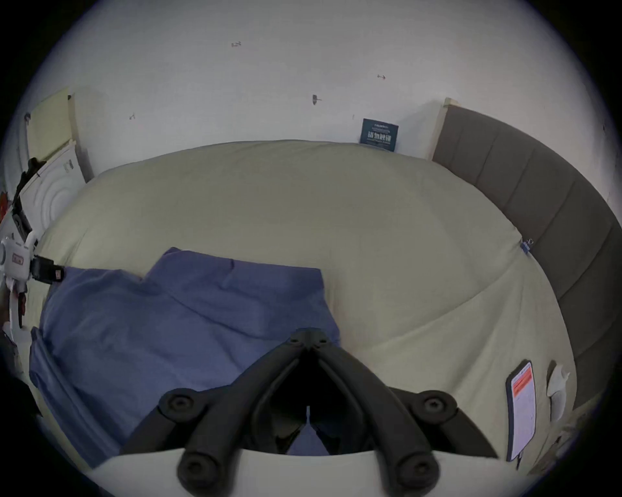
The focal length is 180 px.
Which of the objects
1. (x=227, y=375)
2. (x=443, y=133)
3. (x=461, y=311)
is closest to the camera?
(x=227, y=375)

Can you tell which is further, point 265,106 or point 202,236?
point 265,106

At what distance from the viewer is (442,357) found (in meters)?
0.138

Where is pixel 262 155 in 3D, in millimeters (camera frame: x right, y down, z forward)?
(-142, -276, 488)

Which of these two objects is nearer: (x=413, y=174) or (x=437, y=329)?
(x=437, y=329)

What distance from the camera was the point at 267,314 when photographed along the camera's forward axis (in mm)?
145

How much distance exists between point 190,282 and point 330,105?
31.97 inches

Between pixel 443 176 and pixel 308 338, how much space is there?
64.8cm

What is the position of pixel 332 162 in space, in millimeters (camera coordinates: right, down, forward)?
(57, -231, 456)

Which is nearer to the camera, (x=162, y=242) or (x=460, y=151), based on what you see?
(x=162, y=242)

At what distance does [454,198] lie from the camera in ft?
1.209

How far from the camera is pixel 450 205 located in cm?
34.1

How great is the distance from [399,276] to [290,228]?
0.161 meters

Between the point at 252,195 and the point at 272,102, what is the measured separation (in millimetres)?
587

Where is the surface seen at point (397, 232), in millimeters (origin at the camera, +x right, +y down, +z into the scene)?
(134, -26, 266)

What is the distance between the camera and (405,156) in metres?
0.613

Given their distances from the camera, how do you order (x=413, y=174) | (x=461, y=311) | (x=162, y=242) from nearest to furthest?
1. (x=461, y=311)
2. (x=162, y=242)
3. (x=413, y=174)

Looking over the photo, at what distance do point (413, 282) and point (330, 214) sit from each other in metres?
0.162

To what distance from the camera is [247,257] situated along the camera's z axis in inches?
8.62

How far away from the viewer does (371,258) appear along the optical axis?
228mm

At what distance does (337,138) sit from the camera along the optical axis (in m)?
0.725

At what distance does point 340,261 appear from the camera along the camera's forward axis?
0.223m

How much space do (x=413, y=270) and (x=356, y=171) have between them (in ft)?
0.995
